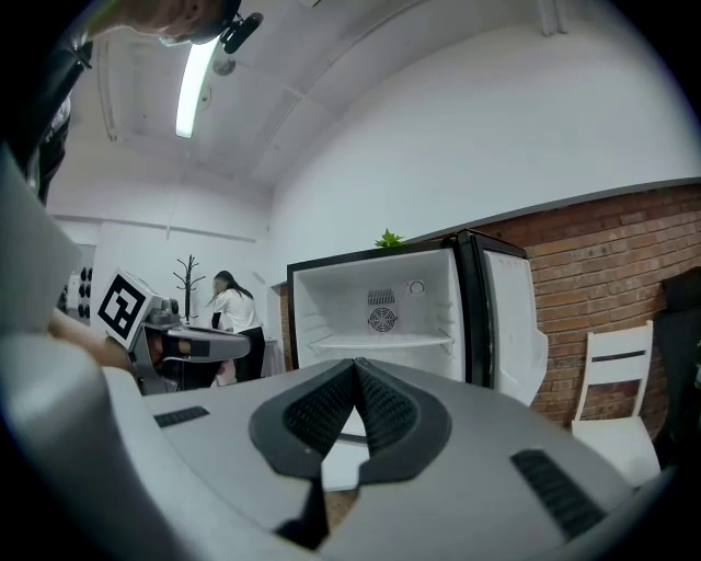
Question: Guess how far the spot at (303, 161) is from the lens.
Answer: 180cm.

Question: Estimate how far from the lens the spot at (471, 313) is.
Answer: 26cm.

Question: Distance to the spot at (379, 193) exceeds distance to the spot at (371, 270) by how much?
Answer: 58cm.

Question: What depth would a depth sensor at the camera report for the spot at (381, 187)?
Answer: 99cm.

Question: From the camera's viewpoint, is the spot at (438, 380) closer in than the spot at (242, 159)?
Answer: Yep.

